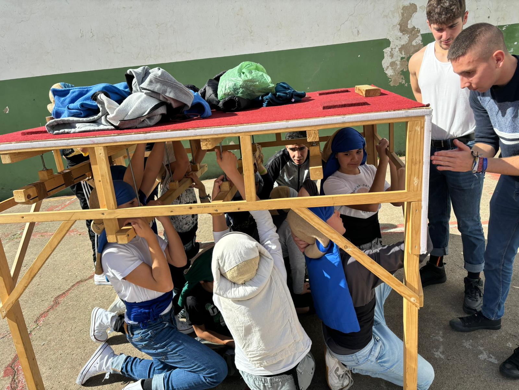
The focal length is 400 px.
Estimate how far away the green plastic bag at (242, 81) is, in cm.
260.0
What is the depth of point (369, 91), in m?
2.51
